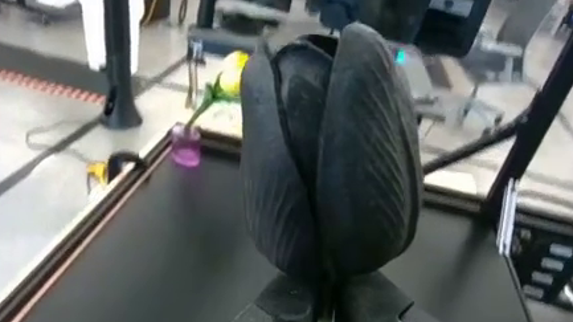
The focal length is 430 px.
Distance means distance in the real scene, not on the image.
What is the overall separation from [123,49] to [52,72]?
1038 mm

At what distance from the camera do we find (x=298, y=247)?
0.08 m

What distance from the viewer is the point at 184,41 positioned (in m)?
4.28

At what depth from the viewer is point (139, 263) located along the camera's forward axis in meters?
0.65

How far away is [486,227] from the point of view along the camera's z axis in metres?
0.90

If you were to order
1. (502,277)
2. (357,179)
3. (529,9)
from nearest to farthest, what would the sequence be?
(357,179)
(502,277)
(529,9)

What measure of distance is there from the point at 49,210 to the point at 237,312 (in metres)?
1.67

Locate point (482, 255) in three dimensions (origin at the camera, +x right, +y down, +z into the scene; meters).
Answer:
(0.378, 0.182, 0.819)

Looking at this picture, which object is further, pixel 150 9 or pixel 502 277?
pixel 150 9

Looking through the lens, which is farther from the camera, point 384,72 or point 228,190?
point 228,190

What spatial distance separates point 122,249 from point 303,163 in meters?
0.66

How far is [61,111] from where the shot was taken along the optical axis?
271.6cm

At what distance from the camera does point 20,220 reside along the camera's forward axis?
184.1 cm

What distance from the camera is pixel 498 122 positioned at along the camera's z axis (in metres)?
3.71

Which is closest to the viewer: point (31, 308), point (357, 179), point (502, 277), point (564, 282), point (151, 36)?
point (357, 179)

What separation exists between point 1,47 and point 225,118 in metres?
3.25

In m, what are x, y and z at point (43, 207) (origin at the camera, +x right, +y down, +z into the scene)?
(-1.125, 0.214, 1.942)

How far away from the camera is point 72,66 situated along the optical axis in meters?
3.32

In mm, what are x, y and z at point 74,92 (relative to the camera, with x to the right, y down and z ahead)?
(-1470, -475, 2981)

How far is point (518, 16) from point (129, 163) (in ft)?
12.01

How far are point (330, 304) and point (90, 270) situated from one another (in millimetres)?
627

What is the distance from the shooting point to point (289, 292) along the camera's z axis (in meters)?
0.08

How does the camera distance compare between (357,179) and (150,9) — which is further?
(150,9)
